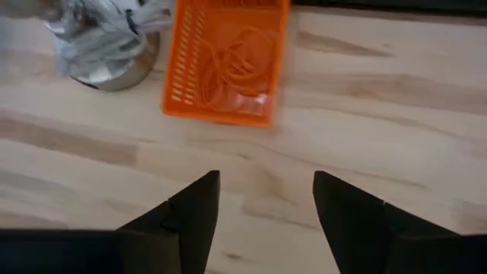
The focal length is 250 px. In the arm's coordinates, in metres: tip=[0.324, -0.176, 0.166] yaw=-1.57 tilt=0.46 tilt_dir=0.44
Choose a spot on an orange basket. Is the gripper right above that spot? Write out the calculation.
Orange basket: pixel (190, 76)
Where the gripper would land: (284, 162)
Gap right in the image ≈ -0.106 m
Gap up in the image ≈ 0.099 m
Image right, in the arm's axes = (cos(yaw), sin(yaw)) = (cos(-1.57), sin(-1.57)) = (0.001, -1.000)
Image up, in the arm's axes = (-sin(yaw), cos(yaw)) = (1.000, 0.001)
Move = gap right * image right + gap up * image up = -0.106 * (0.001, -1.000) + 0.099 * (1.000, 0.001) = (0.099, 0.106) m
Target = tip + move = (0.324, -0.176) + (0.099, 0.106) = (0.423, -0.070) m
Length of the move = sqrt(0.099^2 + 0.106^2) = 0.145 m
Lined up (within 0.02 m)? 0.145 >= 0.02, so no
